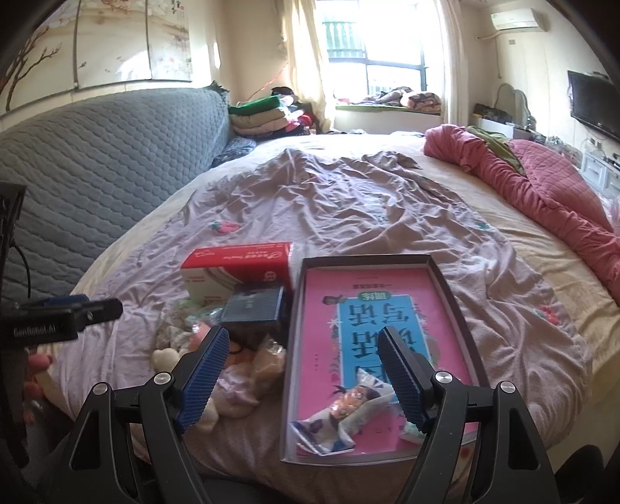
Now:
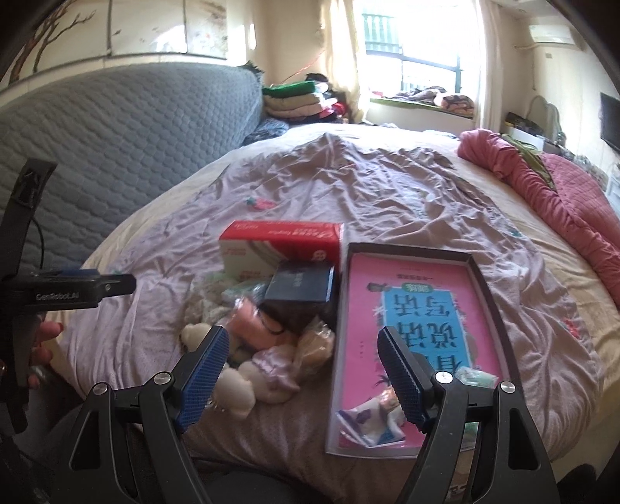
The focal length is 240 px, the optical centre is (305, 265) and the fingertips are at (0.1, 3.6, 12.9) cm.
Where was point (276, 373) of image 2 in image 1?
[234, 389]
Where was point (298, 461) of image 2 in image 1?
[263, 469]
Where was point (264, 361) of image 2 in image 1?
[223, 379]
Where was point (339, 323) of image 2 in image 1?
[291, 339]
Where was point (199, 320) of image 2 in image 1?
[168, 345]
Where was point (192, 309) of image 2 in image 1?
[162, 336]
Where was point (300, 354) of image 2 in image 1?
[254, 371]
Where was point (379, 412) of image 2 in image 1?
[330, 421]
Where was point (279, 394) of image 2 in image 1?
[240, 409]
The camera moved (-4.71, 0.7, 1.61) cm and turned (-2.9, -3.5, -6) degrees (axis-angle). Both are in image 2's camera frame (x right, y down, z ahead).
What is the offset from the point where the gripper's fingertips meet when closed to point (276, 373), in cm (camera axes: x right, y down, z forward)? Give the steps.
Same point in image 1: (234, 389)
Lens distortion: too large to triangulate
Estimated depth ~ 22.3 cm
Right of the camera ~ -3.0 cm
Down from the camera ~ 10.9 cm
Offset = (right, down, depth) - fingertips = (-3.0, 10.9, 22.3) - (0.1, 3.6, 12.9) = (-3.1, 7.3, 9.4) cm
Is that point where the fingertips would close? no
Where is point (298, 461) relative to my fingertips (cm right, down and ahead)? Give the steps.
Same point in image 1: (263, 469)
Lens distortion: too large to triangulate
Estimated depth ~ 17.8 cm
Right of the camera ~ -0.7 cm
Down from the camera ~ 19.3 cm
Offset = (right, down, depth) - fingertips = (-0.7, 19.3, 17.8) - (0.1, 3.6, 12.9) = (-0.8, 15.7, 4.9) cm
Is that point where the fingertips would close? no
